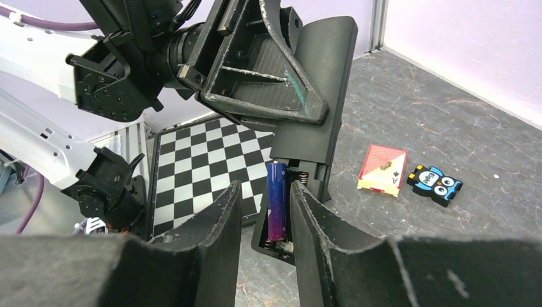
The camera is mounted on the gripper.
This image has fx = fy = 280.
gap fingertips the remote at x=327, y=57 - 8.3 centimeters
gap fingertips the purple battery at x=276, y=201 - 1.0 centimeters
